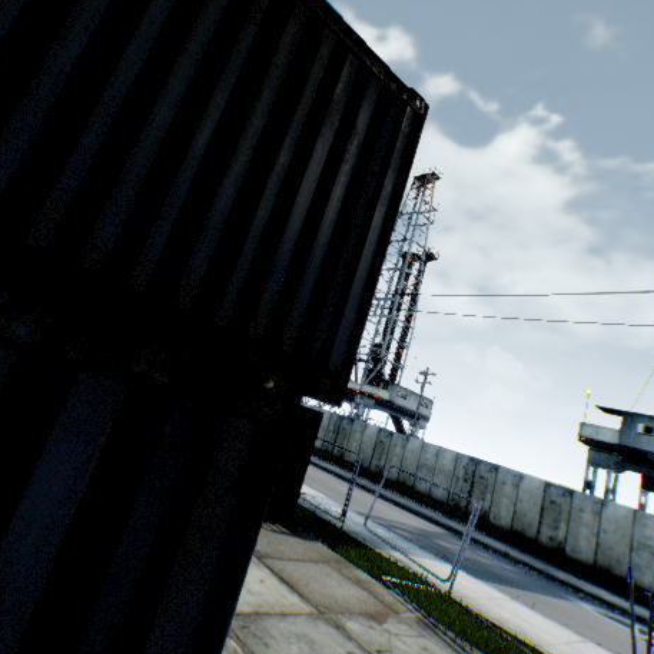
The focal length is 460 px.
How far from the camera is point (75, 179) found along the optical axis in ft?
8.02

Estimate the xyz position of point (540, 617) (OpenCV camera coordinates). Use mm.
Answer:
(5257, 7110, 12491)

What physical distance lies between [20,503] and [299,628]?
7043mm

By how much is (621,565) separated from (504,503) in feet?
17.4

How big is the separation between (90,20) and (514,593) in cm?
1743

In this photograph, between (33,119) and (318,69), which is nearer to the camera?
(33,119)

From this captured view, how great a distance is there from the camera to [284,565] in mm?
9459

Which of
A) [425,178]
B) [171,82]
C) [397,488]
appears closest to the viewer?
[171,82]

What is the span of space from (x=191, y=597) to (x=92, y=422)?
63 centimetres

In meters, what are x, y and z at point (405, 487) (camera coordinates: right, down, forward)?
(4.69, 9.51, 29.26)

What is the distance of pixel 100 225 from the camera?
2557 millimetres

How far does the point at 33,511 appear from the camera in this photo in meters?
1.22

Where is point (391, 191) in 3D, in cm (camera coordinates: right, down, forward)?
(57, -125, 406)

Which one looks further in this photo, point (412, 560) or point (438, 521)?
point (438, 521)

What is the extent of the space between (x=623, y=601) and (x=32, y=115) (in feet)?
78.6

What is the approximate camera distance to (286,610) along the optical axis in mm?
7539

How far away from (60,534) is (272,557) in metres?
9.35

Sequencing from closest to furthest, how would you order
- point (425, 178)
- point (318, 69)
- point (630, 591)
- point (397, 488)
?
point (318, 69) < point (630, 591) < point (397, 488) < point (425, 178)

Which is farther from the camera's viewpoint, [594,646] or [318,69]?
[594,646]

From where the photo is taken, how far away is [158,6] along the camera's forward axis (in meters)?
2.65

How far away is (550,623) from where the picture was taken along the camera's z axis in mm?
12286

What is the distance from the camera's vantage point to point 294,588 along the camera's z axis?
27.9ft

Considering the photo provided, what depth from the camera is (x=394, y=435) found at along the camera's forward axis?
1225 inches
